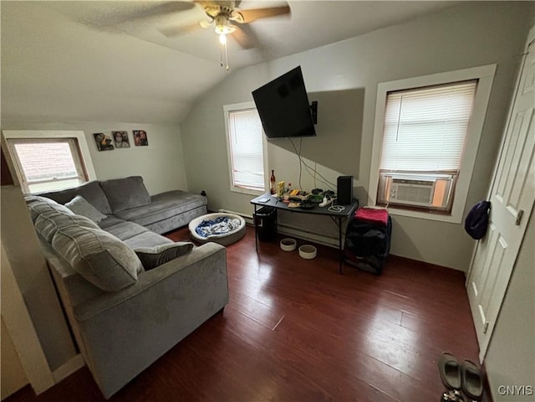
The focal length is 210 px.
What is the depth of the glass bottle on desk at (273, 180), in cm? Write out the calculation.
Endpoints: (272, 169), (272, 194)
Actual size ≈ 36.8 cm
Apparent size = 194 - 169 = 25 px
Distance from the camera = focal length · actual size / apparent size = 210 · 36.8 / 25 = 309.1 cm
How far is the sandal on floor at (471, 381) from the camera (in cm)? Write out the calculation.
Endpoints: (471, 361), (472, 401)
Actual size ≈ 24.4 cm
Apparent size = √((472 - 471)² + (401 - 361)²) = 40 px
Distance from the camera = focal length · actual size / apparent size = 210 · 24.4 / 40 = 128.1 cm
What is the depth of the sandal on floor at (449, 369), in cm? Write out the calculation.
Endpoints: (448, 352), (449, 389)
Actual size ≈ 23.4 cm
Apparent size = √((449 - 448)² + (389 - 352)²) = 37 px
Distance from the camera = focal length · actual size / apparent size = 210 · 23.4 / 37 = 132.8 cm
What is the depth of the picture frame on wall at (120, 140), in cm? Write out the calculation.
Endpoints: (112, 139), (129, 139)
Actual size ≈ 27.4 cm
Apparent size = 129 - 112 = 17 px
Distance from the camera = focal length · actual size / apparent size = 210 · 27.4 / 17 = 338.5 cm
